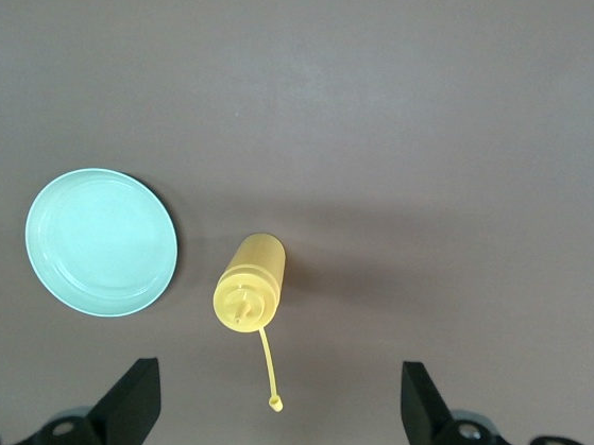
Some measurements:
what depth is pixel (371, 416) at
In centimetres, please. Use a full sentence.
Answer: The camera sees pixel (371, 416) at a depth of 59.5 centimetres.
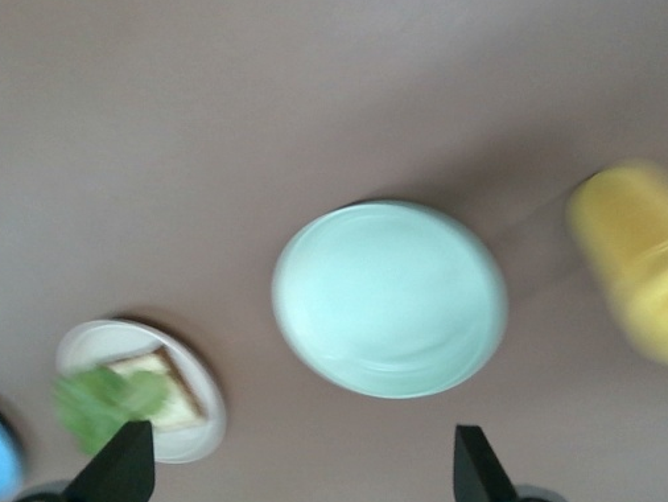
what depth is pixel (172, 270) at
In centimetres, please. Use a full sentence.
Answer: The camera sees pixel (172, 270) at a depth of 53.0 centimetres.
